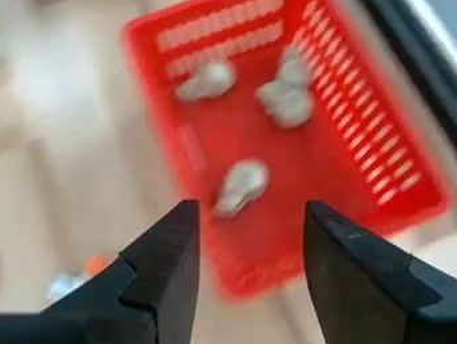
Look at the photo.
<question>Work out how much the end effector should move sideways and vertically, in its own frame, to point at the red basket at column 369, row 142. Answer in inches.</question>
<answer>right by 2.8 inches / down by 0.9 inches</answer>
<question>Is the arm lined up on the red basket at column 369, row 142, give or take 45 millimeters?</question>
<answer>no</answer>
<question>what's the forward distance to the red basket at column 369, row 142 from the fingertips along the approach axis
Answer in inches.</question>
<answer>~5.1 inches</answer>
